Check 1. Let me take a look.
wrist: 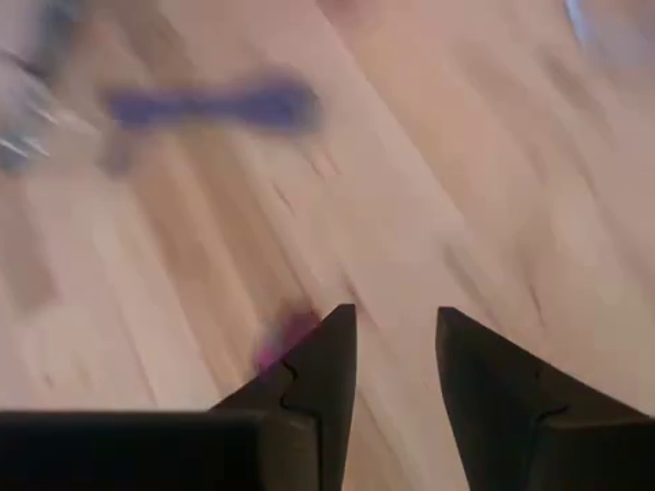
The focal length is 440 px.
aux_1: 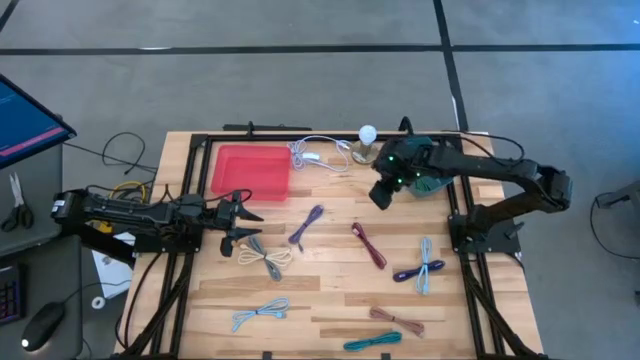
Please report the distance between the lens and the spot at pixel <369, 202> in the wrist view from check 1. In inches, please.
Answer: Around 9.7 inches.
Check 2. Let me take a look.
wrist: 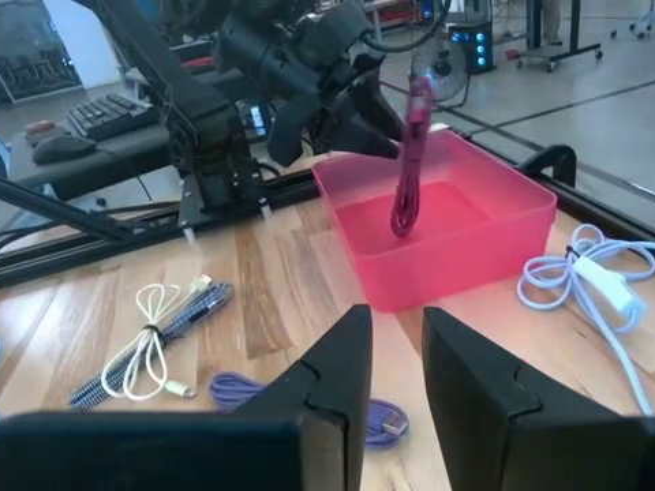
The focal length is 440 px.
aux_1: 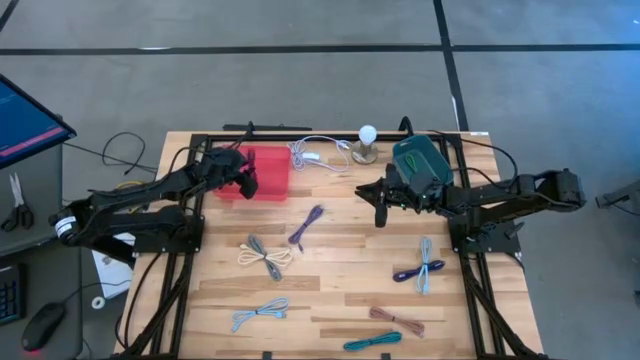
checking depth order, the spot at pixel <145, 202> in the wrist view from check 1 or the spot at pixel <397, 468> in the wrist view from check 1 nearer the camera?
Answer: The spot at pixel <397, 468> in the wrist view from check 1.
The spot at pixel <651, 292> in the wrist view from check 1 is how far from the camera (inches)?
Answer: Around 7.4 inches.
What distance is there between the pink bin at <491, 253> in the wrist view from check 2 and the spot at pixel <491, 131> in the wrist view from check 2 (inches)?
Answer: Around 131.9 inches.
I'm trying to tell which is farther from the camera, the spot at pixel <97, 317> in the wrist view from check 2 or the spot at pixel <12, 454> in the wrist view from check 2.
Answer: The spot at pixel <97, 317> in the wrist view from check 2.
